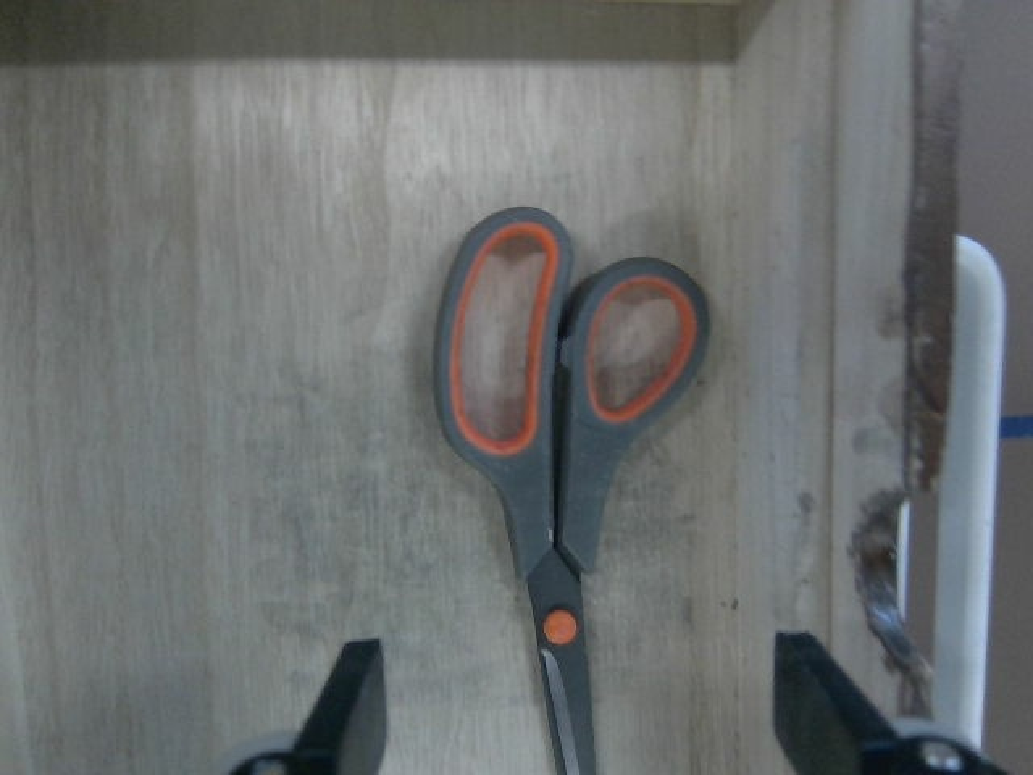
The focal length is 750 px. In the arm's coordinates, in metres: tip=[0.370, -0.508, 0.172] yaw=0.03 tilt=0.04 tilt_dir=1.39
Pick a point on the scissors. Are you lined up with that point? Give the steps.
Scissors: pixel (551, 464)
Going straight down, the gripper lands at: (560, 576)
Offset right in the image ≈ -0.002 m
Offset up in the image ≈ 0.033 m
Image right, in the arm's axes = (cos(yaw), sin(yaw)) = (cos(0.03), sin(0.03)) = (1.000, 0.030)
Image up, in the arm's axes = (-sin(yaw), cos(yaw)) = (-0.030, 1.000)
Move = offset right × image right + offset up × image up = -0.002 × (1.000, 0.030) + 0.033 × (-0.030, 1.000) = (-0.003, 0.033) m
New position = tip + move = (0.370, -0.508) + (-0.003, 0.033) = (0.367, -0.475) m
Length of the move = √((-0.003)² + 0.033²) = 0.033 m
Lined up (within 0.02 m)? 0.033 ≥ 0.02, so no
